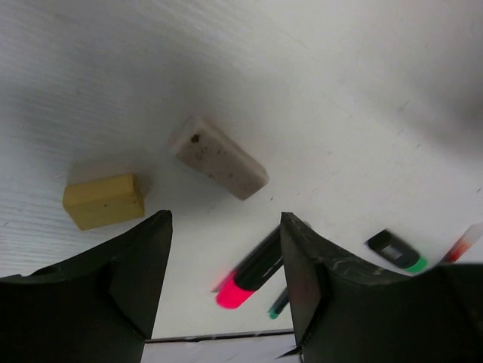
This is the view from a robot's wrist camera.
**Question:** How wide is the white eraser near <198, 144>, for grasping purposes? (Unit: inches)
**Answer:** 0.8 inches

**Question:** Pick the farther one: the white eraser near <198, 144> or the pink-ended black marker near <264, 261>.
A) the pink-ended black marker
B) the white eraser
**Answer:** A) the pink-ended black marker

